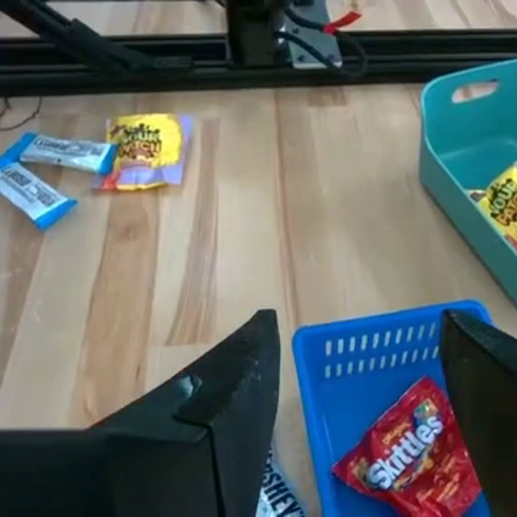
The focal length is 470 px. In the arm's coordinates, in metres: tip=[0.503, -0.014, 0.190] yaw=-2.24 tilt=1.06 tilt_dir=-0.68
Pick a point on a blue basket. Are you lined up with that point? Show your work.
Blue basket: at (364, 356)
Spot straight below the gripper: (336, 511)
Offset right in the picture ~ 0.016 m
Offset up in the picture ~ 0.079 m
Picture right, in the arm's axes = (cos(yaw), sin(yaw)) = (cos(-2.24), sin(-2.24)) = (-0.620, -0.784)
Picture up, in the arm's axes = (-sin(yaw), cos(yaw)) = (0.784, -0.620)
Move = offset right * picture right + offset up * picture up = 0.016 * (-0.620, -0.784) + 0.079 * (0.784, -0.620) = (0.052, -0.062) m
Goal = tip + move = (0.503, -0.014) + (0.052, -0.062) = (0.555, -0.076) m
Distance to move = sqrt(0.052**2 + (-0.062)**2) = 0.081 m
Lined up (within 0.02 m)? 0.081 >= 0.02, so no
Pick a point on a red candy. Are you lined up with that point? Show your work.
Red candy: at (408, 467)
Spot straight below the gripper: (336, 511)
Offset right in the picture ~ 0.039 m
Offset up in the picture ~ 0.019 m
Picture right, in the arm's axes = (cos(yaw), sin(yaw)) = (cos(-2.24), sin(-2.24)) = (-0.620, -0.784)
Picture up, in the arm's axes = (-sin(yaw), cos(yaw)) = (0.784, -0.620)
Move = offset right * picture right + offset up * picture up = 0.039 * (-0.620, -0.784) + 0.019 * (0.784, -0.620) = (-0.009, -0.042) m
Goal = tip + move = (0.503, -0.014) + (-0.009, -0.042) = (0.494, -0.056) m
Distance to move = sqrt((-0.009)**2 + (-0.042)**2) = 0.043 m
Lined up (within 0.02 m)? 0.043 >= 0.02, so no
